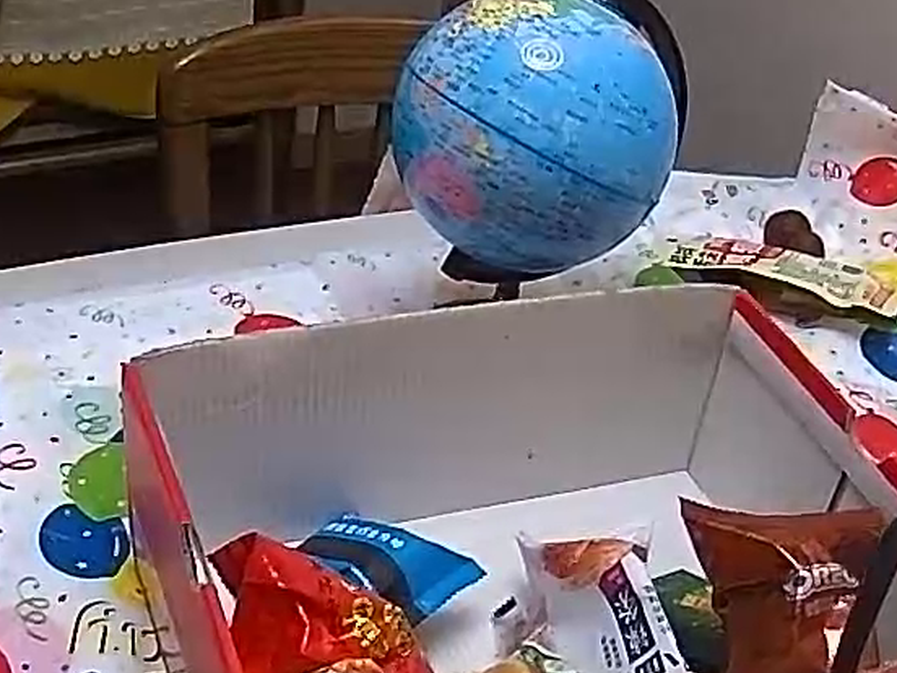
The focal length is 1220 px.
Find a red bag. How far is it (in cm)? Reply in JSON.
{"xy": [332, 670], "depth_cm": 36.8}
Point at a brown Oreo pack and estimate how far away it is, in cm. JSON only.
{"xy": [779, 597], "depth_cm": 40.4}
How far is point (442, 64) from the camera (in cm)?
52.6
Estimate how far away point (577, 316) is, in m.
0.510
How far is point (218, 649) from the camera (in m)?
0.352
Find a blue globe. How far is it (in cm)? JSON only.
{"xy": [535, 134], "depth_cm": 50.8}
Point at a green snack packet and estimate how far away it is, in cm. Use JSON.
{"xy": [795, 272], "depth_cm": 69.5}
